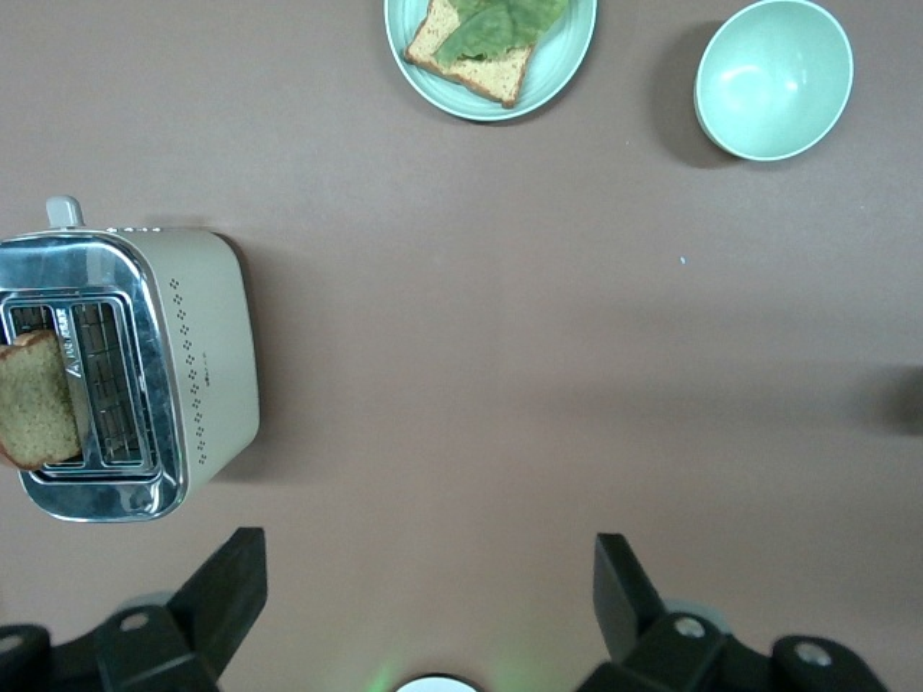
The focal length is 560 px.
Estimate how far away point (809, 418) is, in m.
0.613
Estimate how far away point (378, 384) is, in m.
0.632
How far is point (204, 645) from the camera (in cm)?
11.6
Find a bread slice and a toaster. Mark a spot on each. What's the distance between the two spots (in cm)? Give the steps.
Bread slice: at (39, 436), depth ≈ 45.2 cm
Toaster: at (142, 303), depth ≈ 44.3 cm
Gap in the image plane ≈ 14.0 cm
Depth gap = 45.2 - 44.3 = 0.9 cm
Distance = √(gap in the image plane² + depth gap²) = √(14.0² + 0.9²) = 14.0 cm
